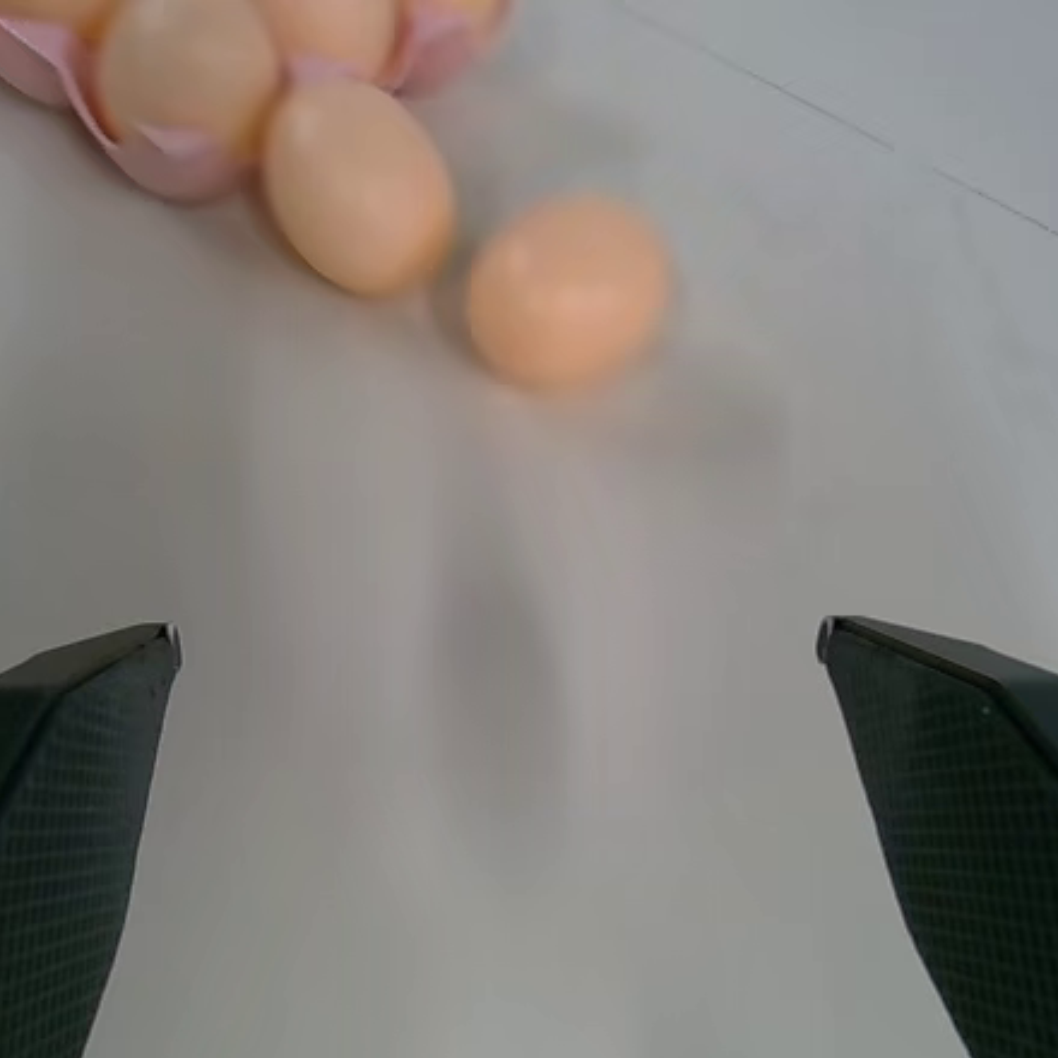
How wide is the egg at [357, 179] from the gripper's point of view? In cm, please.
4.9
